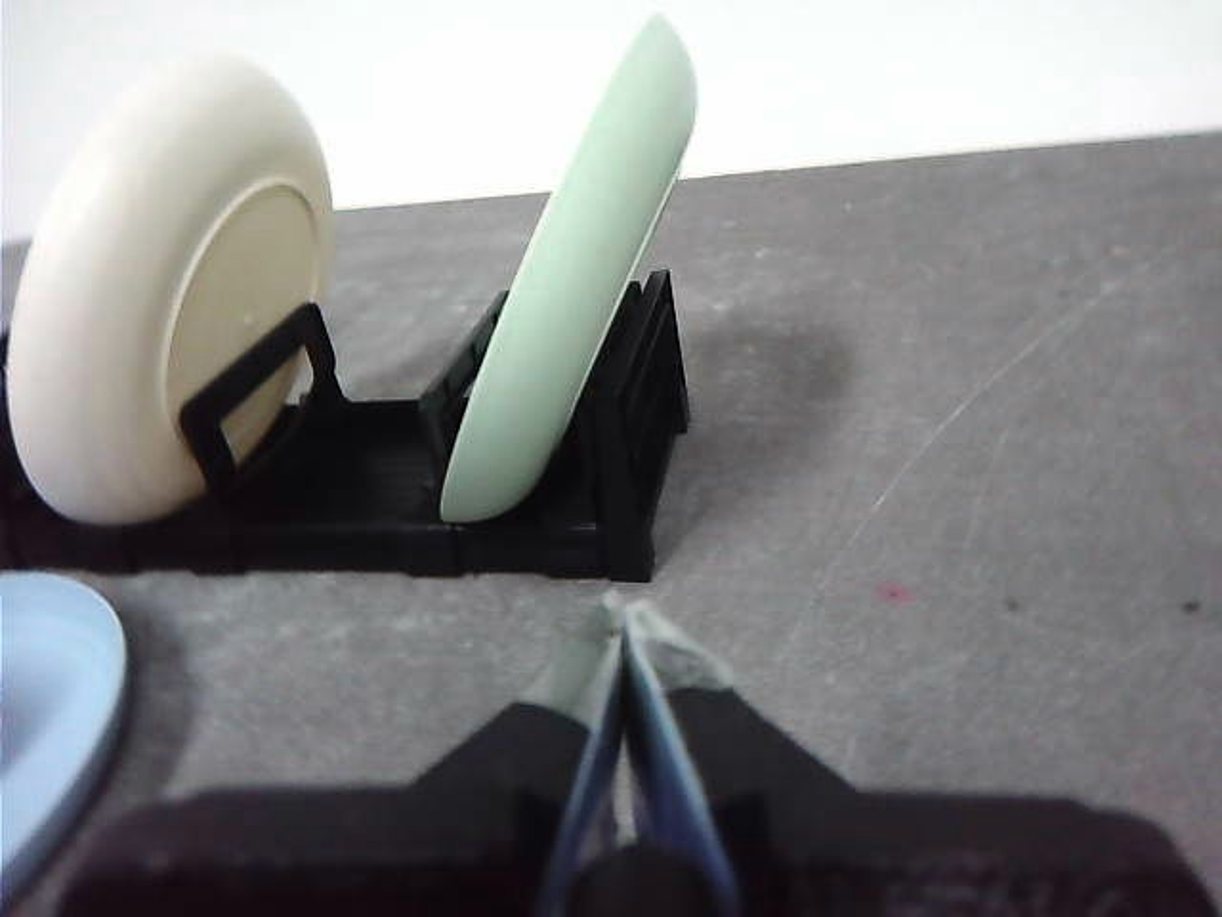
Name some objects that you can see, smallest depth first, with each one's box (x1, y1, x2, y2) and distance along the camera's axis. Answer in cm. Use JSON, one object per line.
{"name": "cream plate", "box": [441, 17, 695, 522], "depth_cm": 23.9}
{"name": "cream plate", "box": [8, 57, 332, 523], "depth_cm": 29.8}
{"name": "light blue plate", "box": [0, 573, 126, 904], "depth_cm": 33.0}

